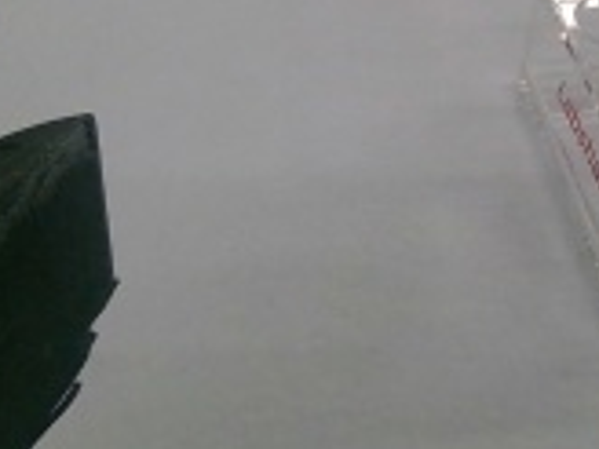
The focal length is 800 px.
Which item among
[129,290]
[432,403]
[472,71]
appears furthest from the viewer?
[472,71]

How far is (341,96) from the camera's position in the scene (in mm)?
210

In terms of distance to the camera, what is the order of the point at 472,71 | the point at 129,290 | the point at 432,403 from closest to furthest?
the point at 432,403 → the point at 129,290 → the point at 472,71

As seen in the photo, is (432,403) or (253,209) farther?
(253,209)

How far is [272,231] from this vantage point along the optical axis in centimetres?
18.5

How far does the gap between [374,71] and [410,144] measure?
0.028 meters

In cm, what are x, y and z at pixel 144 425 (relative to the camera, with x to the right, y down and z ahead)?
(-2.9, 3.8, 16.0)

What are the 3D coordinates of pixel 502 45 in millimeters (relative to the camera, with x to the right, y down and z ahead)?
(58, -51, 218)

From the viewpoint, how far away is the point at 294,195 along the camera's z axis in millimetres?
191

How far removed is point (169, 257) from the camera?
18.3cm

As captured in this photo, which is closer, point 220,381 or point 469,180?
point 220,381

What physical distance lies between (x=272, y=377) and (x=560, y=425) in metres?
0.057

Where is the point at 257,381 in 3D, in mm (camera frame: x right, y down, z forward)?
(-8, 31, 164)

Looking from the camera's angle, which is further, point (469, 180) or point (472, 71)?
point (472, 71)

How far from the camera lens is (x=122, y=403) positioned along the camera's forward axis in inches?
6.42

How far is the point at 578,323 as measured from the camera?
0.166 m

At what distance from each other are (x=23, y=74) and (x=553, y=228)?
14.7 centimetres

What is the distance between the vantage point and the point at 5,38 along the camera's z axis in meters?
0.232

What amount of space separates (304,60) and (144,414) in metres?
0.105

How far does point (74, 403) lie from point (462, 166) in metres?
0.101

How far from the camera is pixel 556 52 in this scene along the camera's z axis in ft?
0.621

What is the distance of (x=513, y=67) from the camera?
21.3cm
